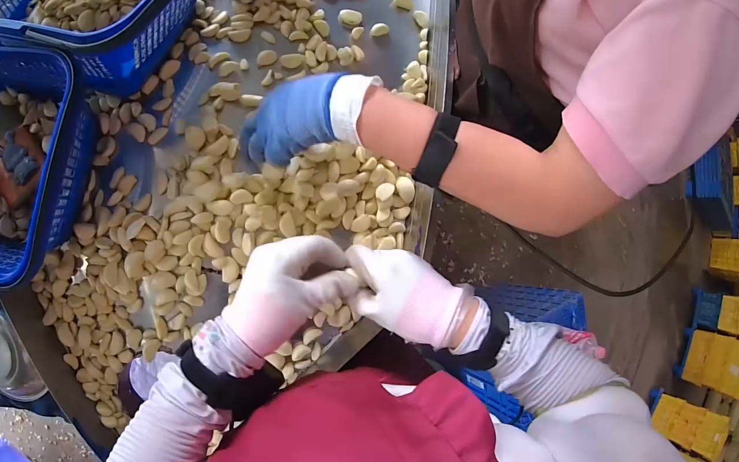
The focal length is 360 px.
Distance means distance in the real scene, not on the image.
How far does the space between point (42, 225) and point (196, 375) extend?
0.20 m

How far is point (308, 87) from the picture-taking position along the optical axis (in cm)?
32.0

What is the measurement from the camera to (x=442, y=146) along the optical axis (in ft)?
0.93

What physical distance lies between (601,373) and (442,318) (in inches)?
7.28

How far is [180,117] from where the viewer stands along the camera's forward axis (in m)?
0.39

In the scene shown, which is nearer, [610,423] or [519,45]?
[610,423]

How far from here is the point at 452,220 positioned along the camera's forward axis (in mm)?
1404

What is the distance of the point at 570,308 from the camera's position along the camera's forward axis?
0.99 meters

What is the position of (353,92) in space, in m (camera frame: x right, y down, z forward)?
(-0.011, -0.123, 0.299)

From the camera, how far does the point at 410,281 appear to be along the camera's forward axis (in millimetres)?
307

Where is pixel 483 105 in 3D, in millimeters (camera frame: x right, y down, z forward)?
(153, -164, 430)

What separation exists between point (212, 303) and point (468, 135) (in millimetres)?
358

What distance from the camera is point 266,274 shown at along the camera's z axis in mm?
286

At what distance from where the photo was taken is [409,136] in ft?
0.97

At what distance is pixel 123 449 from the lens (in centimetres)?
21.5

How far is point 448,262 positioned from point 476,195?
1.17 m

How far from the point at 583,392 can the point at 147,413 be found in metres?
0.41

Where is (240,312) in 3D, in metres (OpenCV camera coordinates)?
(-0.110, 0.069, 0.283)

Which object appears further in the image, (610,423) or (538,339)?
(538,339)

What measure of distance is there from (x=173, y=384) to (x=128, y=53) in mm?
328
